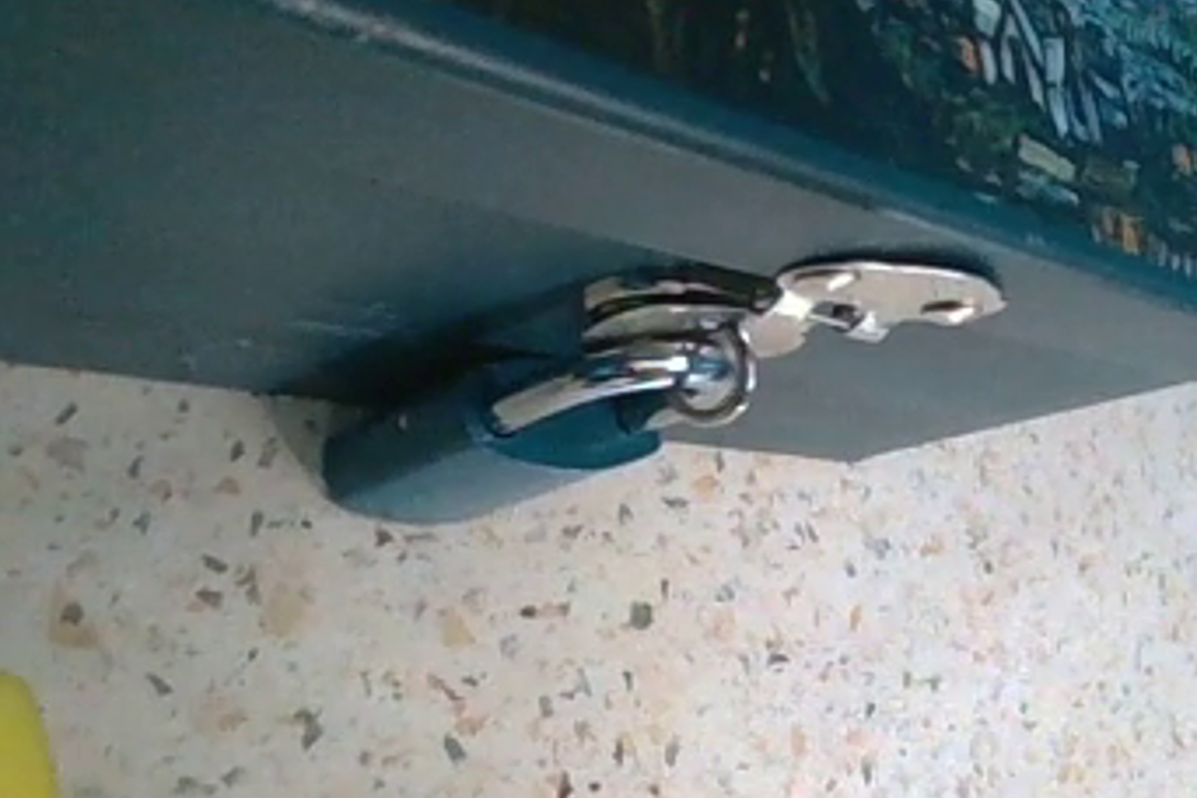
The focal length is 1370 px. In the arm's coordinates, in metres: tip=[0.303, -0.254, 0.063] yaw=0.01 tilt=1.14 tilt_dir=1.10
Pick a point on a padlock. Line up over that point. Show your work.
Padlock: pixel (509, 432)
Going straight down, the gripper lands at: (287, 792)
Gap right in the image ~ 0.000 m
Gap up in the image ~ 0.029 m
Image right, in the arm's axes = (cos(yaw), sin(yaw)) = (cos(0.01), sin(0.01)) = (1.000, 0.010)
Image up, in the arm's axes = (-sin(yaw), cos(yaw)) = (-0.010, 1.000)
Move = gap right * image right + gap up * image up = 0.000 * (1.000, 0.010) + 0.029 * (-0.010, 1.000) = (0.000, 0.029) m
Target = tip + move = (0.303, -0.254) + (0.000, 0.029) = (0.303, -0.225) m
Length of the move = sqrt(0.000**2 + 0.029**2) = 0.029 m
Lined up already (within 0.02 m)? 0.029 >= 0.02, so no
